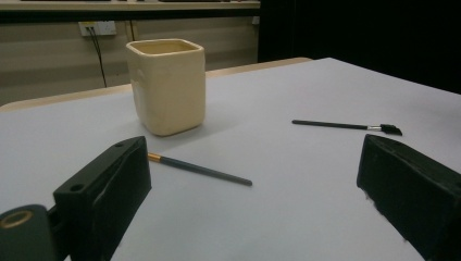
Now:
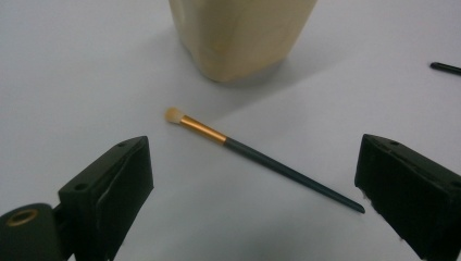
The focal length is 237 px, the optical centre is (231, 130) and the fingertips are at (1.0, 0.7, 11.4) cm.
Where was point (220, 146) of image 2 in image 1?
[157, 162]
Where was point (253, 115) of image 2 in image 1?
[182, 149]
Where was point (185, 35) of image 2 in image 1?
[141, 113]
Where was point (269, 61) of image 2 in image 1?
[190, 122]
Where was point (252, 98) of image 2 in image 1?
[182, 142]
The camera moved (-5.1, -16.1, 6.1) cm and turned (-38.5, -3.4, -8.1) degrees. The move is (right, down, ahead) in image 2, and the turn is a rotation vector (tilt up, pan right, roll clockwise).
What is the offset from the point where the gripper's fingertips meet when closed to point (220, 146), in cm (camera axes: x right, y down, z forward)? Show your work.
In image 1: (157, 162)
Lens distortion: small
Without the rotation = (157, 162) rotated by (38.5, 3.4, 8.1) degrees = (170, -22)
Disparity in y = -22 - 146 = -168 px
Pixels from centre = -22 - 130 = -152 px
Depth = (focal length * move down - pixels from centre * move ahead) / disparity = (237 * (-16.1) - (-152) * 6.1) / (-168) = (-3815.7 - (-927.2)) / (-168) = -2888.5 / (-168) = 17.2 cm
Right of the camera = (x - centre x) * depth / focal length = (220 - 231) * 17.2 / 237 = -0.8 cm
Down from the camera = (y - centre y) * depth / focal length = (146 - 130) * 17.2 / 237 = 1.2 cm
From the fingertips = (right, down, depth) - fingertips = (-0.8, 1.2, 17.2) - (1.0, 0.7, 11.4) = (-1.8, 0.5, 5.8) cm
Would closing now pinch that exact spot? no
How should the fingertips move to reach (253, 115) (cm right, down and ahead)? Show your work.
In image 1: (182, 149)
Lens distortion: small
Without the rotation = (182, 149) rotated by (38.5, 3.4, 8.1) degrees = (199, -36)
Disparity in y = -36 - 115 = -151 px
Pixels from centre = -36 - 130 = -166 px
Depth = (focal length * move down - pixels from centre * move ahead) / disparity = (237 * (-16.1) - (-166) * 6.1) / (-151) = (-3815.7 - (-1012.6)) / (-151) = -2803.1 / (-151) = 18.6 cm
Right of the camera = (x - centre x) * depth / focal length = (253 - 231) * 18.6 / 237 = 1.7 cm
Down from the camera = (y - centre y) * depth / focal length = (115 - 130) * 18.6 / 237 = -1.2 cm
From the fingertips = (right, down, depth) - fingertips = (1.7, -1.2, 18.6) - (1.0, 0.7, 11.4) = (0.7, -1.9, 7.2) cm
Would closing now pinch that exact spot? no
